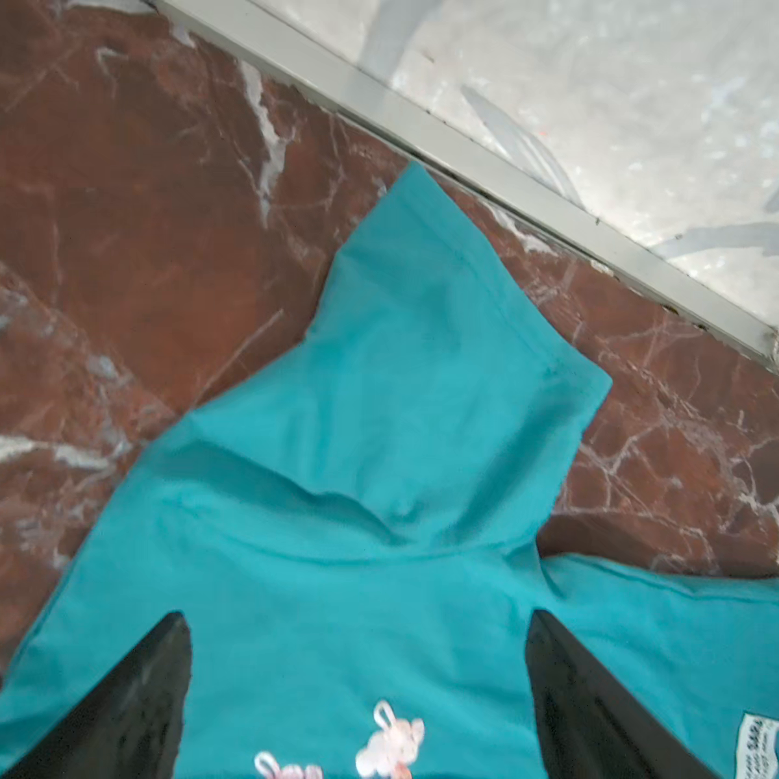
Compared with the small white label @ (759, 728), the jaws are further to the left in the image.
Left/right direction to push the teal t-shirt @ (330, 515) to the small white label @ (759, 728): right.
The answer for where the teal t-shirt @ (330, 515) is vertically in the image relative to the small white label @ (759, 728) is up.
